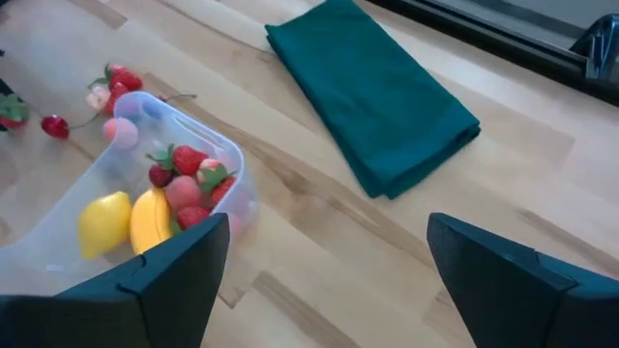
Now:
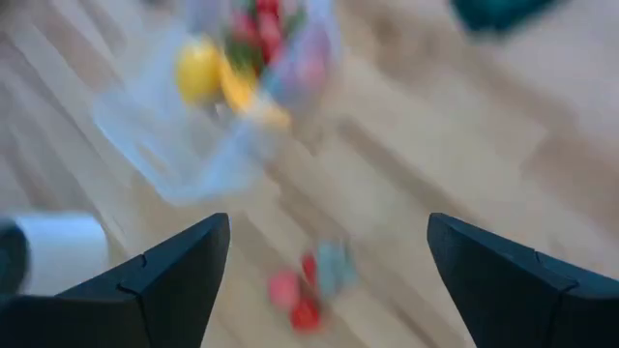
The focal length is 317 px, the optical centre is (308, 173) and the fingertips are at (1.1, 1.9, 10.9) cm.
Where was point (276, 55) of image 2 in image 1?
[194, 214]
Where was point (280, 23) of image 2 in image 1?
[201, 185]
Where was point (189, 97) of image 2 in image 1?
[92, 252]
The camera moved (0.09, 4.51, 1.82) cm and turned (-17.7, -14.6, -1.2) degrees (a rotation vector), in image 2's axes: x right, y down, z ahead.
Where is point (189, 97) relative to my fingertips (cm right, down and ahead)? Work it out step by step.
Match in image 1: (92, 252)
Lens distortion: small
Without the rotation = (92, 252) rotated by (17.7, 14.6, 1.2) degrees = (198, 145)
Shift in y = 145 - 97 = 48 px
Pixels from centre = 145 - 173 = -28 px
Depth = (focal length · move down - pixels from centre · move ahead) / shift = (317 · 4.51 - (-28) · 1.82) / 48 = (1429.67 - (-50.96)) / 48 = 1480.63 / 48 = 30.8 cm
Right of the camera ≈ -11.7 cm
Down from the camera ≈ -7.5 cm
Offset = (right, down, depth) - fingertips = (-11.7, -7.5, 30.8) - (1.1, 1.9, 10.9) = (-12.8, -9.4, 19.9) cm
Between the fingers? no
